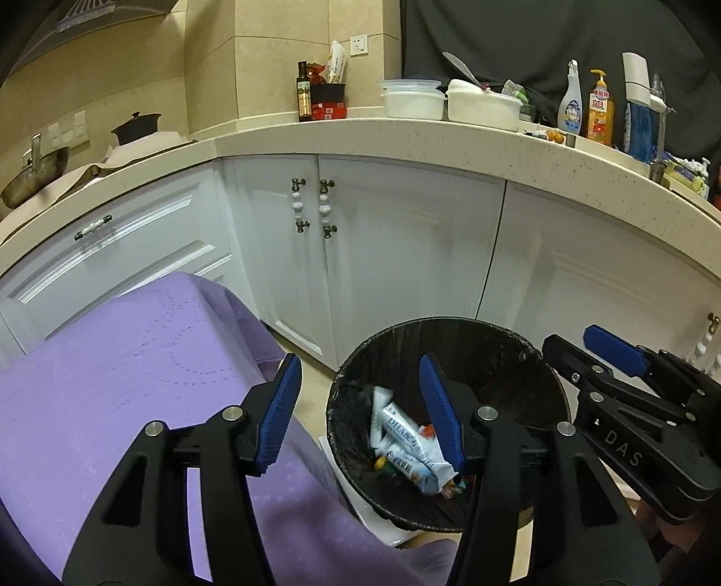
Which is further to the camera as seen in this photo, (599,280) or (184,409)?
(599,280)

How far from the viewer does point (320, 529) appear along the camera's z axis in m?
0.116

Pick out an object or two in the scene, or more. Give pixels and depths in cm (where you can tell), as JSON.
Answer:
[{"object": "bin", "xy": [495, 333], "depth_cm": 34.1}, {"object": "purple cloth", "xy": [112, 383]}]

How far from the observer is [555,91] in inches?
21.01

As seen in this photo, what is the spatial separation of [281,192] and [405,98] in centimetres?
41.0

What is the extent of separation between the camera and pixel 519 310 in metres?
0.386

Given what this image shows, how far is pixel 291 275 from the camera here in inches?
28.66

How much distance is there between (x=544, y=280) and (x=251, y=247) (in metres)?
0.765

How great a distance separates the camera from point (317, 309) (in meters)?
0.735

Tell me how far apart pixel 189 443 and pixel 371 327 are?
0.571 m

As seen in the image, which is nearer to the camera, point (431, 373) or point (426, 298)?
point (431, 373)

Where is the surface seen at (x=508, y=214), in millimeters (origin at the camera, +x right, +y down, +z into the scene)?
(198, -104, 331)

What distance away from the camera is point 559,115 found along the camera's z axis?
0.552 meters

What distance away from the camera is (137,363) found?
0.208 metres

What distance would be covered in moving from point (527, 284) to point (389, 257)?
0.246 meters

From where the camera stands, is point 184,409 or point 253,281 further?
point 253,281

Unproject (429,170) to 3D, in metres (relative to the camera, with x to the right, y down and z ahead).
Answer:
(0.097, -0.176, 0.370)

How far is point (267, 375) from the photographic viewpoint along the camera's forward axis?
0.606m
